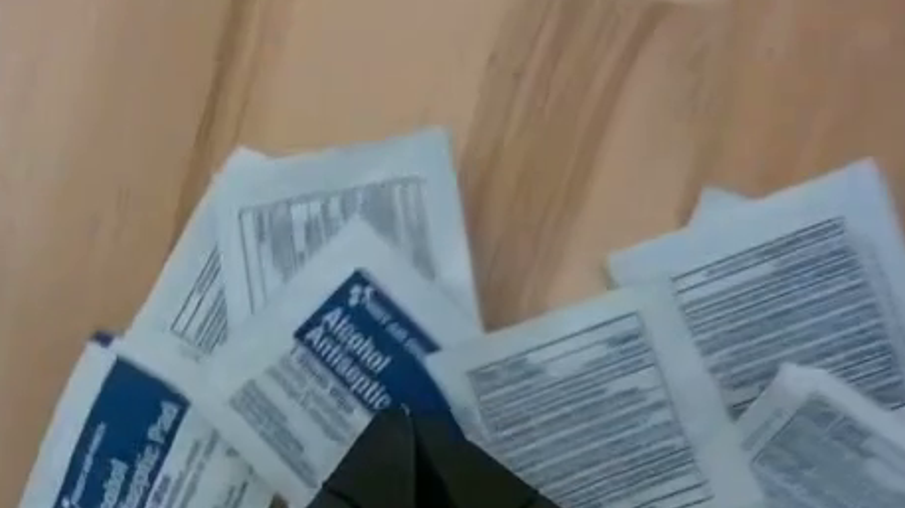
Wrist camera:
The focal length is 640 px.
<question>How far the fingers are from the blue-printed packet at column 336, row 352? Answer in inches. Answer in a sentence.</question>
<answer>From the fingertips, the distance to the blue-printed packet at column 336, row 352 comes to 0.9 inches.</answer>
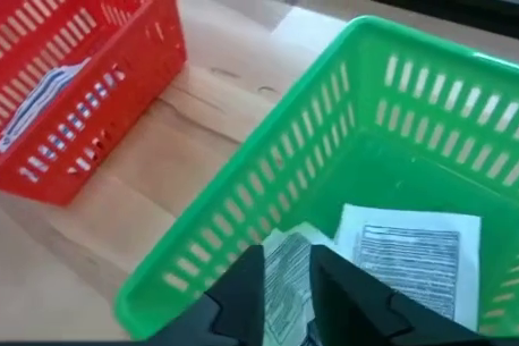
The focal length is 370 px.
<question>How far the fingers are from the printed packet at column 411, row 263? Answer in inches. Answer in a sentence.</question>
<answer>From the fingertips, the distance to the printed packet at column 411, row 263 comes to 2.2 inches.</answer>
